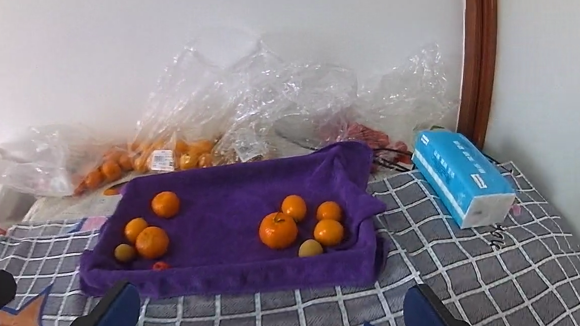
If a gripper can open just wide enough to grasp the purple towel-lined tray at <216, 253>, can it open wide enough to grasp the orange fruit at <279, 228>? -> yes
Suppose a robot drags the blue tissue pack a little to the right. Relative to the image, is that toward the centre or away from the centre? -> away from the centre
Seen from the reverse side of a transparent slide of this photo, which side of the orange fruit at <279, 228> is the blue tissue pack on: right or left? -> left
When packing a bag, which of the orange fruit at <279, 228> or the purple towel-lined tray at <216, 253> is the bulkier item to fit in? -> the purple towel-lined tray
